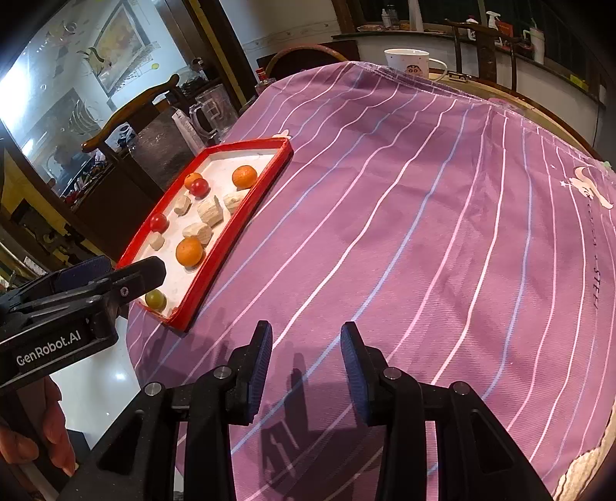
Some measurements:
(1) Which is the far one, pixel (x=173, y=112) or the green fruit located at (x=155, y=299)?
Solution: pixel (x=173, y=112)
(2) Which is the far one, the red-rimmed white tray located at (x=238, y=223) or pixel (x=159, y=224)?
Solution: pixel (x=159, y=224)
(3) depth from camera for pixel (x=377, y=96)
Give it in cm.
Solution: approx. 38.7 cm
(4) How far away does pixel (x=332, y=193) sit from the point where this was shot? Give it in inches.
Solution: approx. 10.5 in
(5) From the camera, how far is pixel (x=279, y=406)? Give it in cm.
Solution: approx. 16.6 cm
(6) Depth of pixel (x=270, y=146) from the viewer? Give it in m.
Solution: approx. 0.345 m
